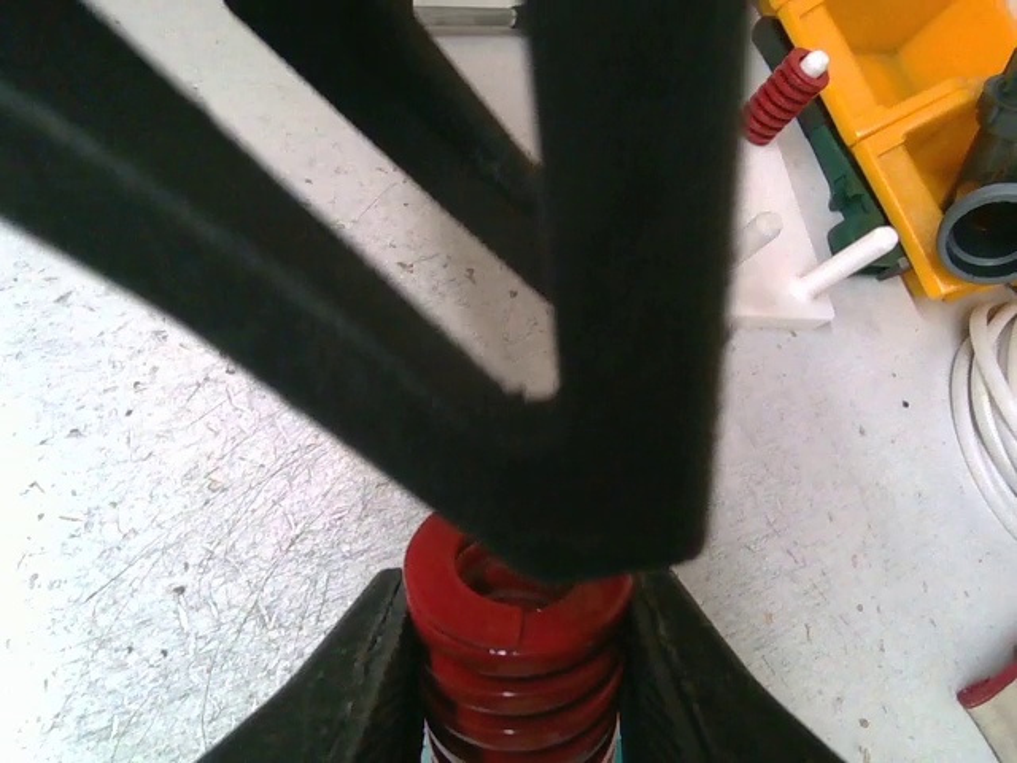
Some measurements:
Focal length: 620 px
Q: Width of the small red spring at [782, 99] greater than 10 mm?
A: yes
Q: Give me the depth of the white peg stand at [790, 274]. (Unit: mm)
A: 367 mm
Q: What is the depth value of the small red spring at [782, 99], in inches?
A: 14.8 in
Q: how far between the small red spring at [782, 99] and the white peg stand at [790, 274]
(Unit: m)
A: 0.109 m
